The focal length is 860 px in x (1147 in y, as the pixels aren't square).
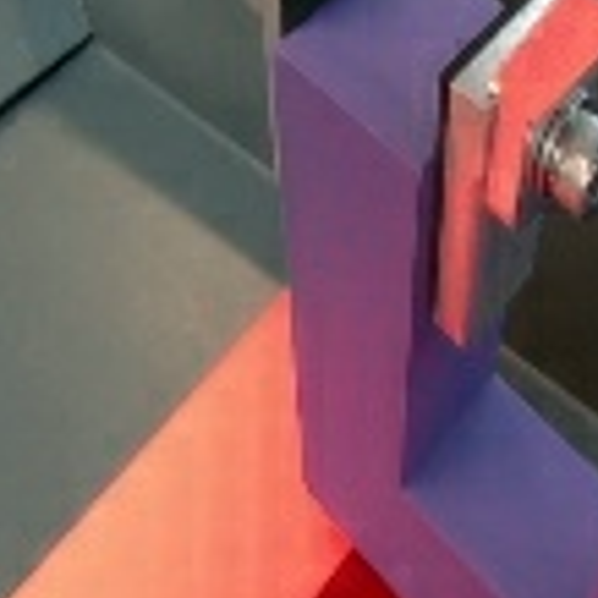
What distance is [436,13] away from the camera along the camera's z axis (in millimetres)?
138

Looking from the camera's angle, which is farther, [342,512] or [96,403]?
[96,403]

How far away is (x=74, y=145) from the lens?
41.2 cm

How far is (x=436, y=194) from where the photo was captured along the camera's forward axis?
0.130 meters

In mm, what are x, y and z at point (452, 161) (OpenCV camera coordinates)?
(22, -15, 123)

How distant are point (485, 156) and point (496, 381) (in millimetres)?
78

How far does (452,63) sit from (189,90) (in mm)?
301

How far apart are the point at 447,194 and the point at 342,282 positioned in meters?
0.032

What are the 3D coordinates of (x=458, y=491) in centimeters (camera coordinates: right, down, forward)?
(3.3, 3.0, 17.6)

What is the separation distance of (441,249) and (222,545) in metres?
0.114

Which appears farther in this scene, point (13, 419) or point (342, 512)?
point (13, 419)

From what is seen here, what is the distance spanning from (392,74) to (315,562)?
0.384 ft

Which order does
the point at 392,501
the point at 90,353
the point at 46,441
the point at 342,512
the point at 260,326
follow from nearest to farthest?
the point at 392,501, the point at 342,512, the point at 260,326, the point at 46,441, the point at 90,353

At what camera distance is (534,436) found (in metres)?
0.180

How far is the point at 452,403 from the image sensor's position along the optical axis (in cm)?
17.6

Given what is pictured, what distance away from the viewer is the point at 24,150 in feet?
1.356

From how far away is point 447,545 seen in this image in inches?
6.83

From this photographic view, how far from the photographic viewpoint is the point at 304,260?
6.38 inches

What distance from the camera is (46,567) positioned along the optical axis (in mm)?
229

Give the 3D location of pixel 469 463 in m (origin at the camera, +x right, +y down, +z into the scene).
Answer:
(0.036, 0.026, 0.179)

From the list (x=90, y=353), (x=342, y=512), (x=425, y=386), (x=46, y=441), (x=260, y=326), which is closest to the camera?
(x=425, y=386)

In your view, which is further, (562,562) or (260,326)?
(260,326)
